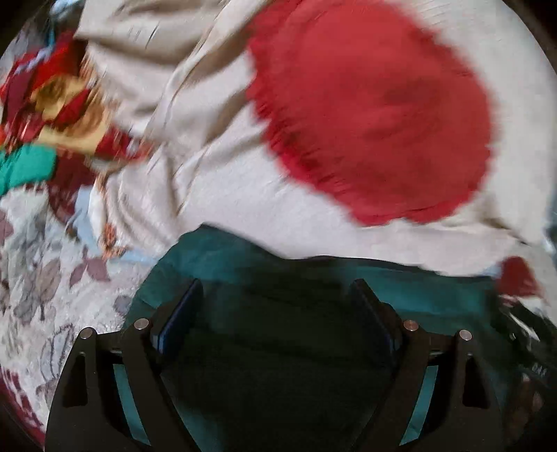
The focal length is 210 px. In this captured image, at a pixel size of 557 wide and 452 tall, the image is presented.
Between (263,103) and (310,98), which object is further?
(263,103)

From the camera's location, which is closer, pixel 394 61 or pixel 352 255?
pixel 394 61

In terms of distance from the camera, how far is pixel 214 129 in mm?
282

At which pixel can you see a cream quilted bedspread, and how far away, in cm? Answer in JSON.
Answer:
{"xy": [223, 181], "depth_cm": 28.6}

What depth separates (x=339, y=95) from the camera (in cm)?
19.7

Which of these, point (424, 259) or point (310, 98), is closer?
point (310, 98)

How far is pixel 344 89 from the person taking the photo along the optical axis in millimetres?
193

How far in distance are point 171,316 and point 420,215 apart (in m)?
0.367

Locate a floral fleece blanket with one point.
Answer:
(45,289)

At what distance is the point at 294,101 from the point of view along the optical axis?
0.213 m

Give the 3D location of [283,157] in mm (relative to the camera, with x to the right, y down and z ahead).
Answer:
(11, -97, 287)

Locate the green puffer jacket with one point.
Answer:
(244, 275)

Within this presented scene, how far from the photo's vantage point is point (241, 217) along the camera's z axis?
0.273 m

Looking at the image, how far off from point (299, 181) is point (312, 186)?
0.061 feet

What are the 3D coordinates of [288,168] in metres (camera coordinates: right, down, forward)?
(0.017, -0.082, 0.290)

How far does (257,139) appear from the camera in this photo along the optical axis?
279mm

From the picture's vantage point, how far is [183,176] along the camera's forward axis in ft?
0.893

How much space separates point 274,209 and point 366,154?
0.451 feet

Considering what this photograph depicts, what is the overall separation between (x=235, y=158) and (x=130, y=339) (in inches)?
10.64

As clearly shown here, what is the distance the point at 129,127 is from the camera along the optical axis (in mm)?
292

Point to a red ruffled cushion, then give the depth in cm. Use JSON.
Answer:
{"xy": [376, 115], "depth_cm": 20.2}
